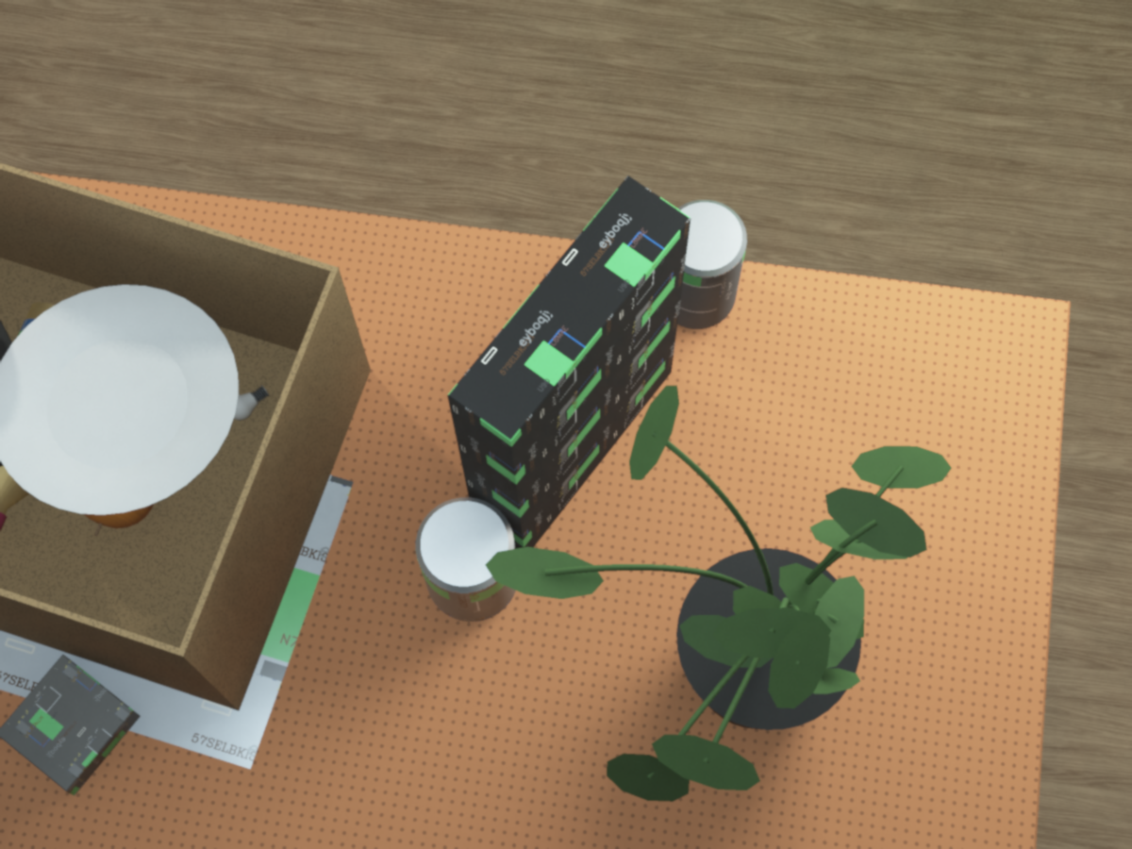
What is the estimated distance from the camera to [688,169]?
2567mm

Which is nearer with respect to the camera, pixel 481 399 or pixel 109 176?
pixel 481 399

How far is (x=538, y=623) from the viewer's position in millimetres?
1526

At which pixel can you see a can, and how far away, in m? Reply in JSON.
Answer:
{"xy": [463, 557], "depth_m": 1.429}

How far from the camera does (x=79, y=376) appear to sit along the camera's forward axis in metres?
1.436

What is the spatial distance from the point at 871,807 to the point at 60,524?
0.684 meters

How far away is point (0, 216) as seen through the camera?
151.8cm

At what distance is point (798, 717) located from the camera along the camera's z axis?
54.27 inches

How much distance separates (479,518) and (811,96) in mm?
1331

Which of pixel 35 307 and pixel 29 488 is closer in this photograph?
pixel 29 488

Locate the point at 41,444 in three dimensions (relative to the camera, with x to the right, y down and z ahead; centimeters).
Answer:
(-38.6, 1.5, 141.0)

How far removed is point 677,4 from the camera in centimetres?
264.5

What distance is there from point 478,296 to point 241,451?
23.6 centimetres

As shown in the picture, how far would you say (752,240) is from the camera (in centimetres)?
253.4

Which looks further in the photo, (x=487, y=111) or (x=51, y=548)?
(x=487, y=111)

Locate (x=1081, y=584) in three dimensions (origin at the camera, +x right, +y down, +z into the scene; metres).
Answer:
(0.643, 0.199, 2.385)

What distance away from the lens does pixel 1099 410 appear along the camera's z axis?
2.456m

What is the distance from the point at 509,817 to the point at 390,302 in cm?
44.1
